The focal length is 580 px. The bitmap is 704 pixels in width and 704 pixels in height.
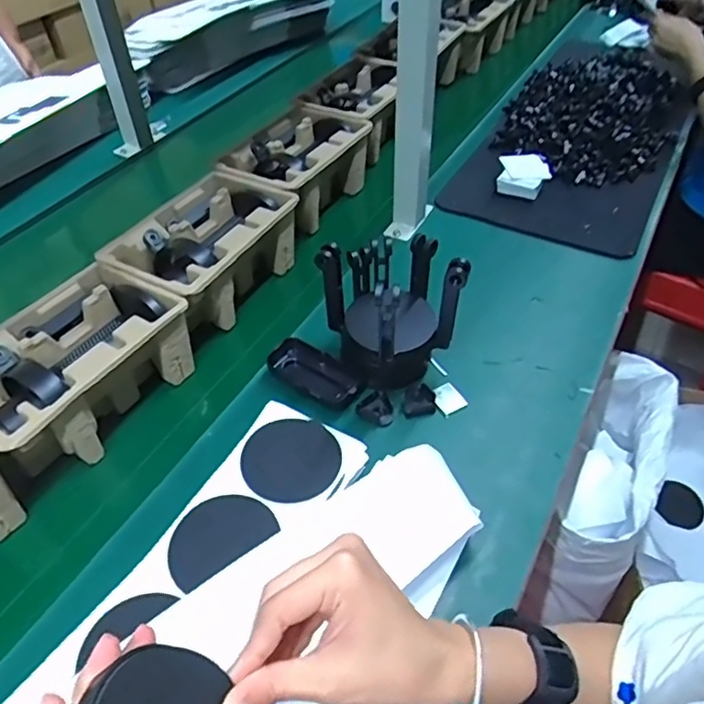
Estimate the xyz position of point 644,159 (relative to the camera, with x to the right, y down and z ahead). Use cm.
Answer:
(50.4, -33.1, 100.1)

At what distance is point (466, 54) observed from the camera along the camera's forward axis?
1233mm

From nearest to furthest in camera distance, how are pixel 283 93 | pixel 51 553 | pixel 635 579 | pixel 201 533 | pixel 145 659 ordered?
pixel 145 659 → pixel 201 533 → pixel 51 553 → pixel 635 579 → pixel 283 93

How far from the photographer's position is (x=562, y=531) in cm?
74.9

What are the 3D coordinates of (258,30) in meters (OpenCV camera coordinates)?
(-0.219, -0.748, 1.355)

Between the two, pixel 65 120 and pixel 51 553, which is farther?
pixel 65 120

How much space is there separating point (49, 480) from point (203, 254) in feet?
0.969

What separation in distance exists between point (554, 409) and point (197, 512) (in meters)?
0.387

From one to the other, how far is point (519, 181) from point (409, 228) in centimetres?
21.2

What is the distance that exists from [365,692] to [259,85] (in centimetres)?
138.2

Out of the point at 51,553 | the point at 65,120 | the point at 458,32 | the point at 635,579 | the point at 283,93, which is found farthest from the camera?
the point at 283,93

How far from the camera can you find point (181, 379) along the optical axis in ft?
2.213

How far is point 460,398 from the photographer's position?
2.098 ft

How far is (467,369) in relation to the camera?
66.6 cm

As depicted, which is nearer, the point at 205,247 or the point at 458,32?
the point at 205,247

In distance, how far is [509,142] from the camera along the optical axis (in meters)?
1.031

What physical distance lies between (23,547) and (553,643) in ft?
1.662

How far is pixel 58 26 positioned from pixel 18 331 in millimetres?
2070

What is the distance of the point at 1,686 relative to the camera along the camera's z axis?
488mm

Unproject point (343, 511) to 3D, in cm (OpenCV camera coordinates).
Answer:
(-0.8, 14.5, 53.0)

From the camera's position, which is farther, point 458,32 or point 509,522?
point 458,32

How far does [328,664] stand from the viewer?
0.276 metres

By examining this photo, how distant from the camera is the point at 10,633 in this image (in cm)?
56.9
